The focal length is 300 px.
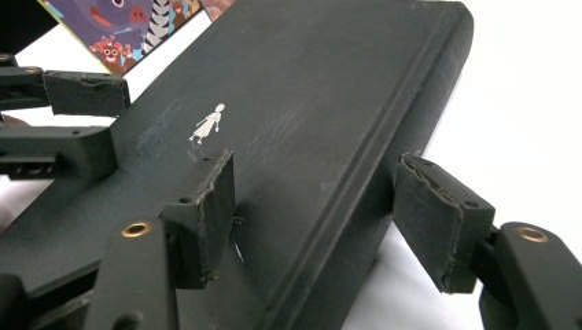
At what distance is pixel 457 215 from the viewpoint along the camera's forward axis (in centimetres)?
6.9

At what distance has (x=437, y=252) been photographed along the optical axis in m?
0.08

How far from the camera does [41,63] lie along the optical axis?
35.1 cm

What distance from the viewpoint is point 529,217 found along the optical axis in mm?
117

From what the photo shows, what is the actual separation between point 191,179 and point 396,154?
0.07m

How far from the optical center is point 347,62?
0.14 m

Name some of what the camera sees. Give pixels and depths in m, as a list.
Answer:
- book (302, 90): 0.137 m

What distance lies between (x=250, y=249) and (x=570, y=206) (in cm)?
12.1

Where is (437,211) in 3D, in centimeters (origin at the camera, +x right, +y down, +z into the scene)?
(3.8, 1.2, 7.6)

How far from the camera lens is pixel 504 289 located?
6.2 centimetres

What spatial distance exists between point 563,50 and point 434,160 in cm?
9.3

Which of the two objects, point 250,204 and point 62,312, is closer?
point 62,312

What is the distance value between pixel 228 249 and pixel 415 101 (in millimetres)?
84

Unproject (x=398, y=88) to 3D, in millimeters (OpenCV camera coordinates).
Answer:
(41, -29, 112)

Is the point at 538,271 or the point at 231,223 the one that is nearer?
the point at 538,271

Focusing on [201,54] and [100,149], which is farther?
[201,54]

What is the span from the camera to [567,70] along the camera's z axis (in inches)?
5.74

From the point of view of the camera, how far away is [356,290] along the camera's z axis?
9.9cm
